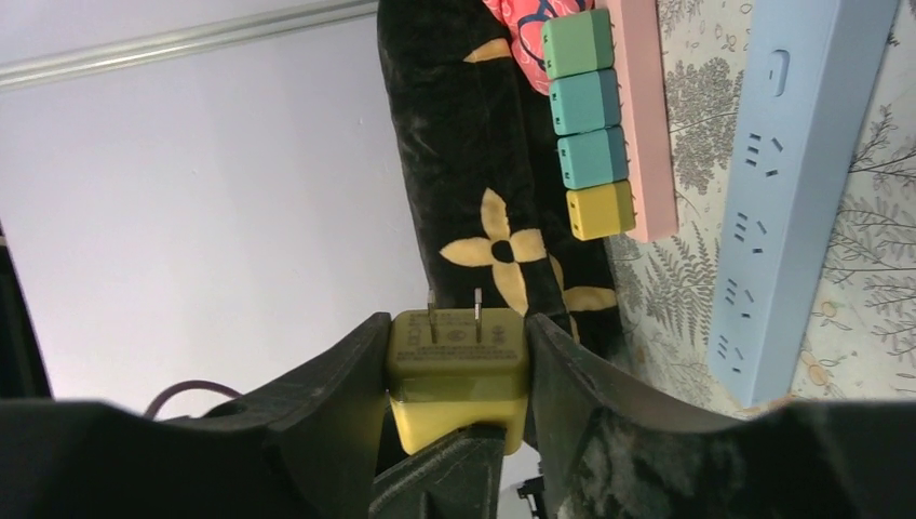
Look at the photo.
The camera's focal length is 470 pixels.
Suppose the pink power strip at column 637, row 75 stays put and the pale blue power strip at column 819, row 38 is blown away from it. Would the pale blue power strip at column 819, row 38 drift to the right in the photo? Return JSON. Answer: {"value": "yes"}
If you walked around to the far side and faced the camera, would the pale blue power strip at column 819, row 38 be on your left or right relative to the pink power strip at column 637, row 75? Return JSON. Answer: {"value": "left"}
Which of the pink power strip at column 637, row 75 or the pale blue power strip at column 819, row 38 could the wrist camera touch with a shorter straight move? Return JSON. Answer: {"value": "the pale blue power strip"}
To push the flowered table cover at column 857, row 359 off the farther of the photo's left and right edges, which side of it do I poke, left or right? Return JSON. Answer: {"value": "right"}
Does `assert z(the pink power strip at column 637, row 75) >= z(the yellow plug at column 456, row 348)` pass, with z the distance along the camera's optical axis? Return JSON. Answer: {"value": "yes"}
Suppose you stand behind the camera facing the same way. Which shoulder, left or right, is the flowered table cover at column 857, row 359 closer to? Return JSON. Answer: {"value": "right"}
